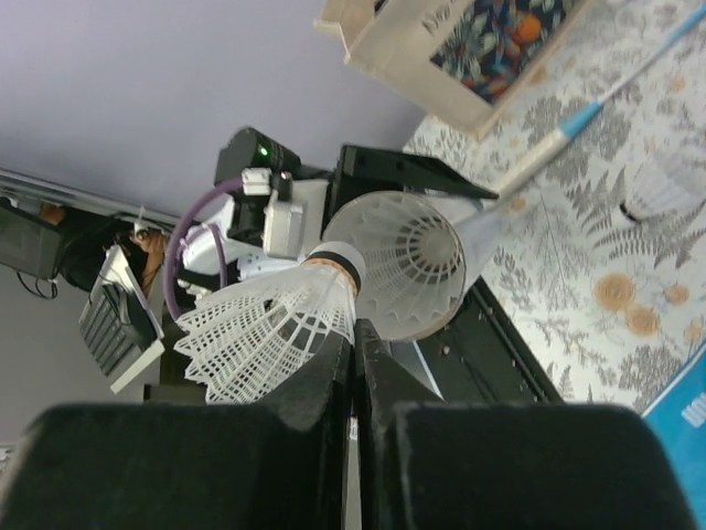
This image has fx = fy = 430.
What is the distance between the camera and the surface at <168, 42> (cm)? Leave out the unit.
63.2
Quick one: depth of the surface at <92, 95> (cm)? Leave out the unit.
65.2
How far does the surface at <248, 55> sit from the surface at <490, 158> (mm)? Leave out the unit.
409
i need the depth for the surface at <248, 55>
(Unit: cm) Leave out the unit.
67.8
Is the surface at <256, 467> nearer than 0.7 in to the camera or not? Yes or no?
no
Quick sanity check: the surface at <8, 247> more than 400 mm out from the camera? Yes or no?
yes
